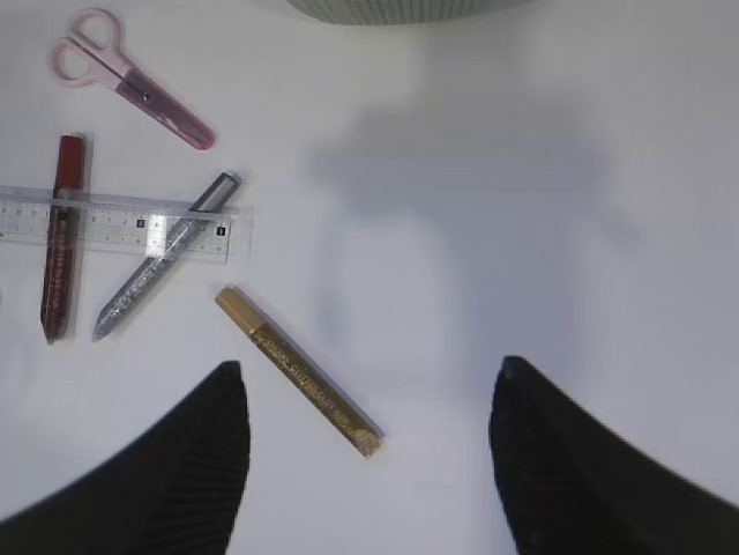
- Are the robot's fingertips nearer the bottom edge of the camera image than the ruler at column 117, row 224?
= yes
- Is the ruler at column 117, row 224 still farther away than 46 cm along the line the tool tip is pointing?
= no
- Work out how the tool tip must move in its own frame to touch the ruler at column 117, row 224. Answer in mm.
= left: 147, down: 53, forward: 227
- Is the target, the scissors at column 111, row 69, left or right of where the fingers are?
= left
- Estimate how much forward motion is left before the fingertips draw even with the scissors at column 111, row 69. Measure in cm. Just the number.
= 28.3
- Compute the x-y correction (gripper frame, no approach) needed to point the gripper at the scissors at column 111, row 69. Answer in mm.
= left: 156, up: 31
